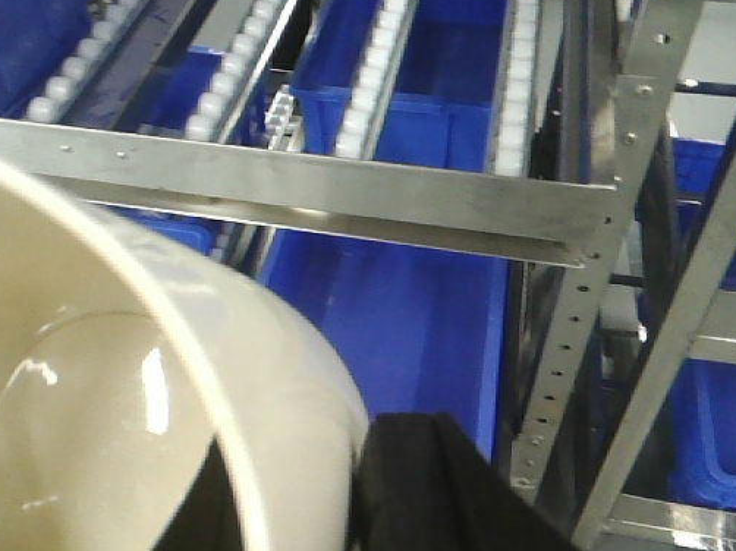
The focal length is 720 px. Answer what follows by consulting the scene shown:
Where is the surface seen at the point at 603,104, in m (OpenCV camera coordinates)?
(0.201, -0.147, 0.638)

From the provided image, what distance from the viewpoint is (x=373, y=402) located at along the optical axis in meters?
1.058

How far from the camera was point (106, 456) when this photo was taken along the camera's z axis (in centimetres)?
16.3

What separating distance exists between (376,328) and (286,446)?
1.066m

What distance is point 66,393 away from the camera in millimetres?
164

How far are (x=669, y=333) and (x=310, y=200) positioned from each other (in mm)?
362

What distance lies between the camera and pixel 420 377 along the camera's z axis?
1088mm

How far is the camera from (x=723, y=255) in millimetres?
639

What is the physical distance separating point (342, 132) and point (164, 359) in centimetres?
52.8

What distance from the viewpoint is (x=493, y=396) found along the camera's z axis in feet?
2.940

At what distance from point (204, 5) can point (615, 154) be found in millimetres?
463

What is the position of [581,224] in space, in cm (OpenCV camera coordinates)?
(17.3, -4.1, 60.4)

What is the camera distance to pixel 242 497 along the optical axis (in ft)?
0.246

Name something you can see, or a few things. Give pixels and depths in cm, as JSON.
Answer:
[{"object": "glossy cream-white plastic bin", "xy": [56, 384], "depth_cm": 16.5}]

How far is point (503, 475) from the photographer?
93.6 centimetres

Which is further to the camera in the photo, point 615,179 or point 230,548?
point 615,179

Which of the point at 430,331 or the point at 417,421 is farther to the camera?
the point at 430,331

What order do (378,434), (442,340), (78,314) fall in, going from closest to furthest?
(378,434), (78,314), (442,340)
